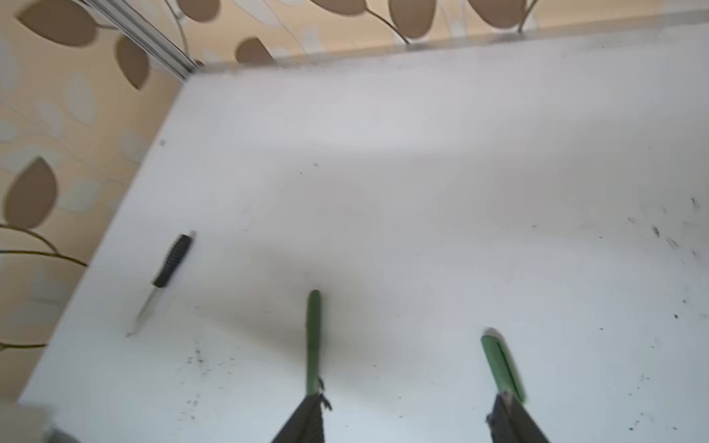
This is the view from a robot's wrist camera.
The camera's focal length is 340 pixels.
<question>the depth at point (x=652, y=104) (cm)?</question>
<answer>The z-distance from the camera to point (x=652, y=104) is 28.2 centimeters.</answer>
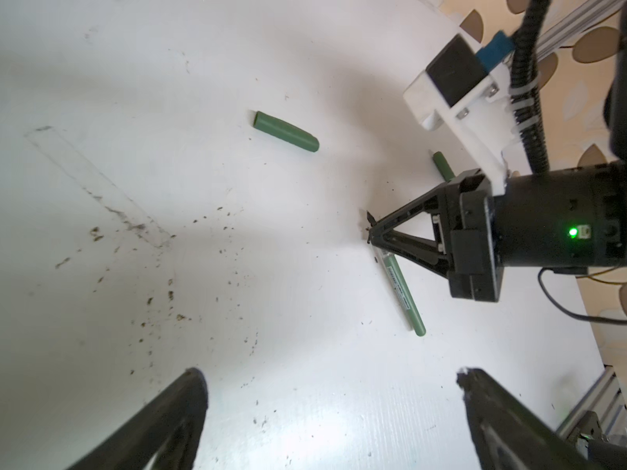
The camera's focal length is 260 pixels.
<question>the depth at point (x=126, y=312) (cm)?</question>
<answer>The z-distance from the camera to point (x=126, y=312) is 15.4 centimeters.</answer>
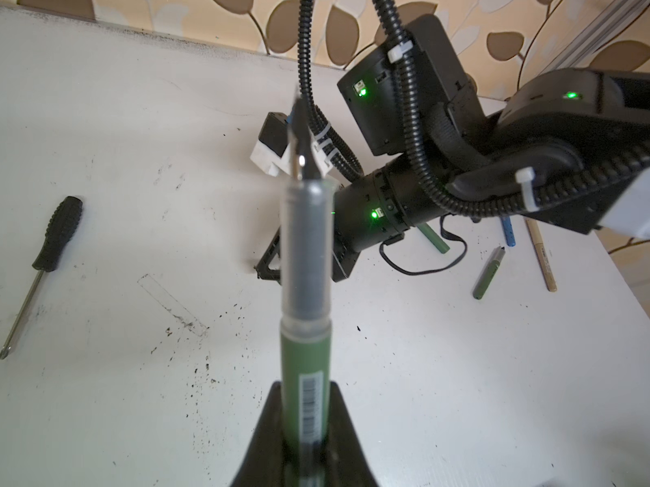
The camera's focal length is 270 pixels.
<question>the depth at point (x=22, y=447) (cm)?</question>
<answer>The z-distance from the camera to point (x=22, y=447) is 19.1 centimeters.</answer>
